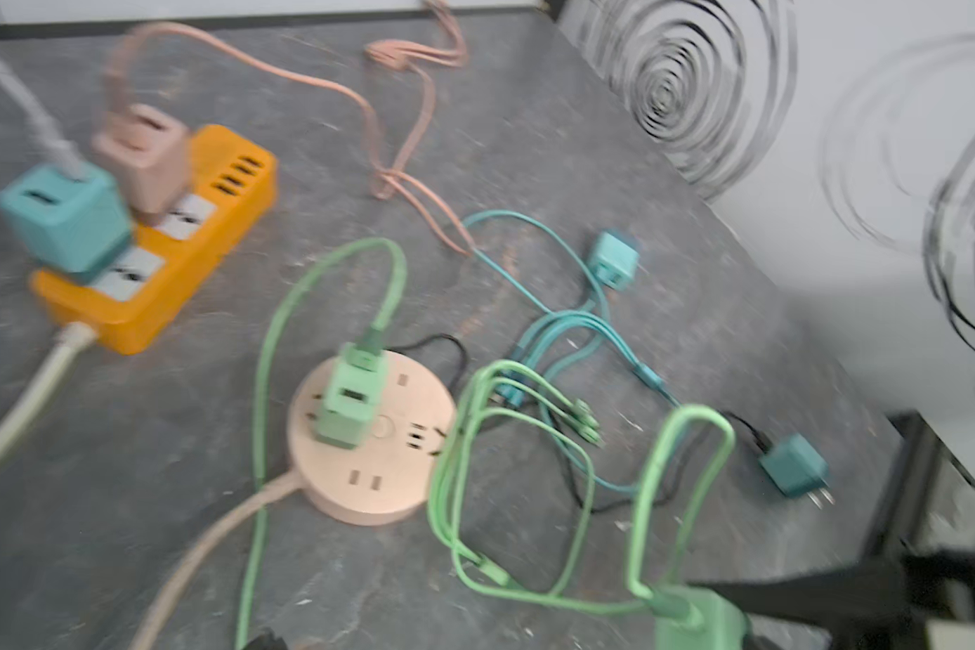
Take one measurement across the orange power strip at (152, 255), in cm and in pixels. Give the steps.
True span ≈ 15.8 cm
Edges: (77, 320), (270, 154)
Apparent span = √((270 − 77)² + (320 − 154)²) = 255 px
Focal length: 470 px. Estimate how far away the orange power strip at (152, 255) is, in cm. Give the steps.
Depth = focal length × true span / apparent span = 470 × 15.8 / 255 = 29.1 cm
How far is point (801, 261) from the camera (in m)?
0.627
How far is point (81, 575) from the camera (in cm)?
22.8
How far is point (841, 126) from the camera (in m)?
0.540
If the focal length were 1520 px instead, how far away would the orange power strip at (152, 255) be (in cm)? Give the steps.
Depth = focal length × true span / apparent span = 1520 × 15.8 / 255 = 94.2 cm
